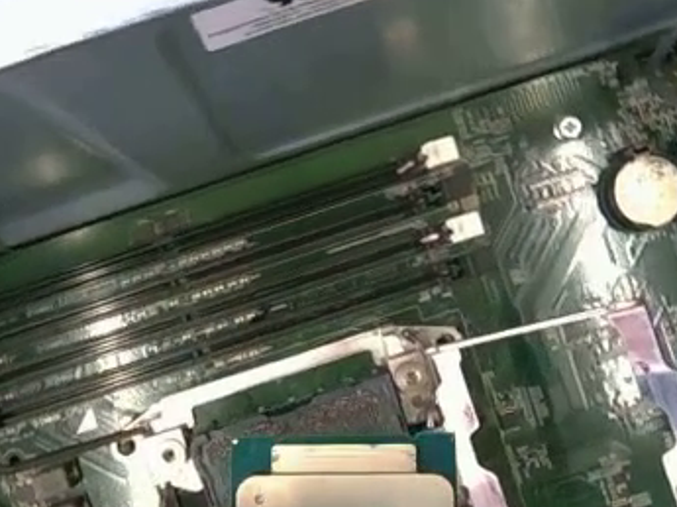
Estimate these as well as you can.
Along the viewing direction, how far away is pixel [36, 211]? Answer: approx. 8.2 in
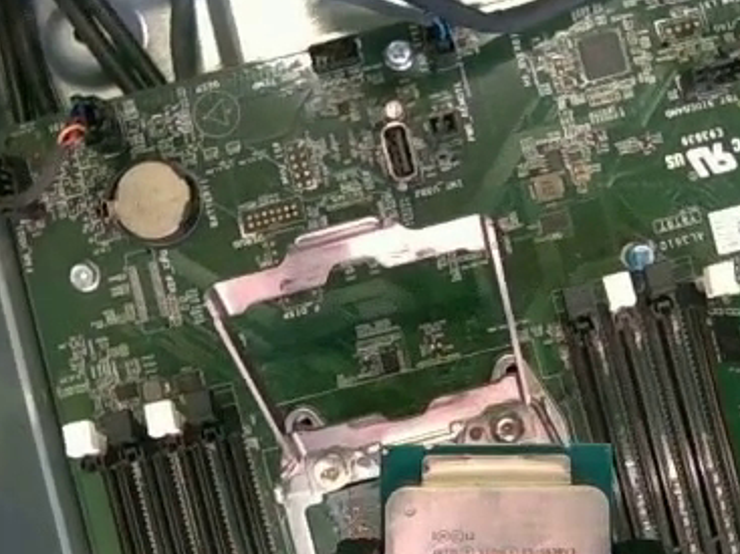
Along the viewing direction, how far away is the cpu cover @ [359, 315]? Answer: approx. 8.3 in
